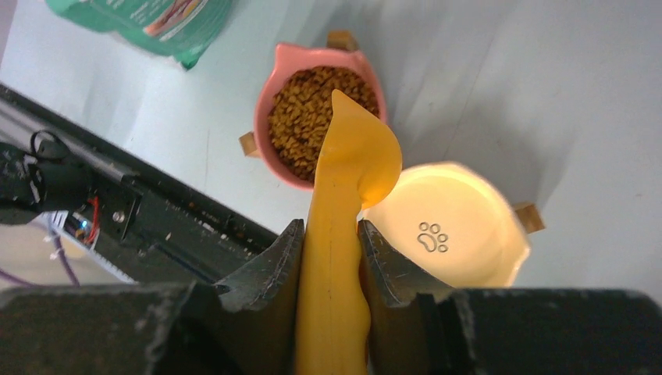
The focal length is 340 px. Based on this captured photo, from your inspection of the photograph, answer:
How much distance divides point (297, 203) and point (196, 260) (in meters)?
0.147

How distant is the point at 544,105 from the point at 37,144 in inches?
25.55

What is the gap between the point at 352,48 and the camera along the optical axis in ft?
1.024

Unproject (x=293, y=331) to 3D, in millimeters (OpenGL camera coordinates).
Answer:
(-11, -38, -90)

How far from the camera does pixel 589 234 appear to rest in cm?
27.8

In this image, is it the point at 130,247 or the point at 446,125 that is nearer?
the point at 446,125

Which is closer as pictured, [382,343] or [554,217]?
[382,343]

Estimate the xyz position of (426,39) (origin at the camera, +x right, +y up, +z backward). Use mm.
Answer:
(89, 143, -320)

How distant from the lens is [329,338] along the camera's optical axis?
0.090 meters

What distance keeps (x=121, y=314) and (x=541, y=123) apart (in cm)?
33.3

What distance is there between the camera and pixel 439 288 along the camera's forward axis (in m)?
0.075

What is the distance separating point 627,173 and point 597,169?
20 mm

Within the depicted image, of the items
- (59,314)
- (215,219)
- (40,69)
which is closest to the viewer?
(59,314)

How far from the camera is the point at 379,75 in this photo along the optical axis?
1.100 feet

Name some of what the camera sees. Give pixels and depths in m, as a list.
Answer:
- yellow bowl [460, 242]: 0.285 m
- orange scoop [351, 156]: 0.173 m

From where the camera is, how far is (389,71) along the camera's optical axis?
33.2cm

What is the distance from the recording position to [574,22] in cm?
28.0

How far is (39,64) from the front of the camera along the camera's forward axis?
19.72 inches
